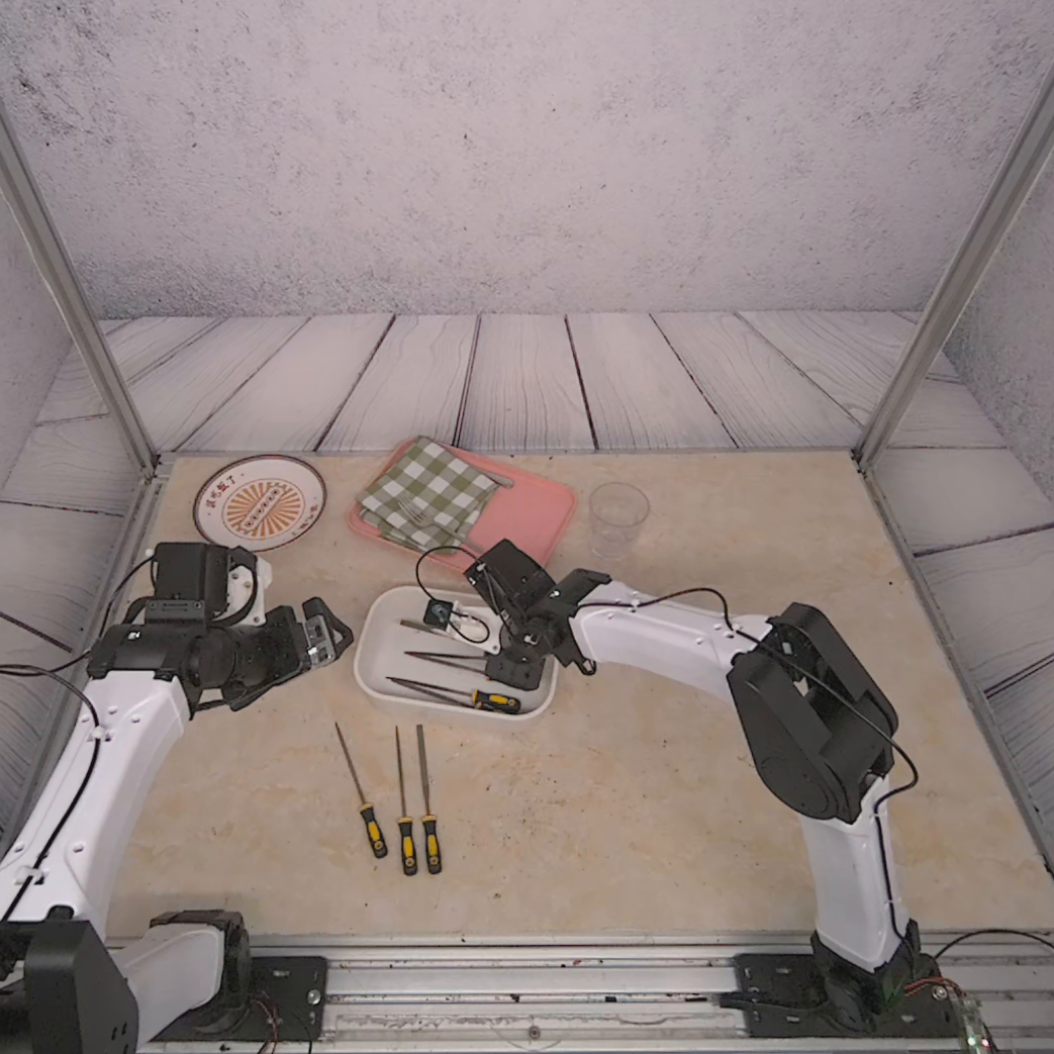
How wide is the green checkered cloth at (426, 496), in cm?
17.9
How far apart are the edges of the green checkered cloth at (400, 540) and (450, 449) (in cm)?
17.6
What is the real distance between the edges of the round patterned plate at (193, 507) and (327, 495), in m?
0.20
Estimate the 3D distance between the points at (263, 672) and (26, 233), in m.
0.65
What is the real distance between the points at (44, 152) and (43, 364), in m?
0.26
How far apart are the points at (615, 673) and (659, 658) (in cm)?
37.9
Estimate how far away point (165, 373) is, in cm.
115.1
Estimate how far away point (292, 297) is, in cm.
105.8
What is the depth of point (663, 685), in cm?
97.6
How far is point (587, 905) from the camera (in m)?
0.81
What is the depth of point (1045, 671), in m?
0.91
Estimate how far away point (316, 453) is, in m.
1.27
